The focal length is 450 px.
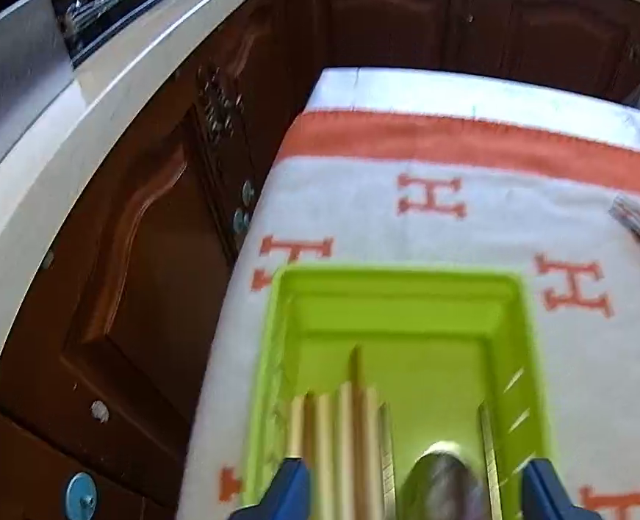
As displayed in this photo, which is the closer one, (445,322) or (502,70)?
(445,322)

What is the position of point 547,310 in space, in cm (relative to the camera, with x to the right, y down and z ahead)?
(13.1, 2.6, 23.8)

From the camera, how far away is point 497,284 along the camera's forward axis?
20.3 cm

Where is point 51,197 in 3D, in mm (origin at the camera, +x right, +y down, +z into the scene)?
(-158, -44, 231)

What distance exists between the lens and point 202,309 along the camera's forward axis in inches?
20.46

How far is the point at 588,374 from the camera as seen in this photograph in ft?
0.680

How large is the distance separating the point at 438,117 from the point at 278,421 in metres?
0.299

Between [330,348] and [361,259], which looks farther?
[361,259]

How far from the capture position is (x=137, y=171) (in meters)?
0.368

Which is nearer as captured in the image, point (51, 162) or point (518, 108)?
point (51, 162)

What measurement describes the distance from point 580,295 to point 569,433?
0.093 metres

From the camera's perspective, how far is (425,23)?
772 millimetres

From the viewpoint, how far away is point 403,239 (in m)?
0.283

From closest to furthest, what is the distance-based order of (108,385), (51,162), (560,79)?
(51,162) → (108,385) → (560,79)

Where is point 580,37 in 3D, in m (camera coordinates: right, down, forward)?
(0.476, -0.478, 0.719)

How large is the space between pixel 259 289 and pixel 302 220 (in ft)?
0.198

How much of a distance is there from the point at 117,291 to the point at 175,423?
0.538ft

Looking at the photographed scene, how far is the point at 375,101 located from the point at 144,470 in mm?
395

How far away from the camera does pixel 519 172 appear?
0.323m

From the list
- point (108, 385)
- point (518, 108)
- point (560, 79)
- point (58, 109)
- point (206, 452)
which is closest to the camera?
point (206, 452)

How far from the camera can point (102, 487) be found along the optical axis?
28.5 centimetres

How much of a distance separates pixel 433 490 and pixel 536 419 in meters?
0.052

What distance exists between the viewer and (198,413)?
0.220 m
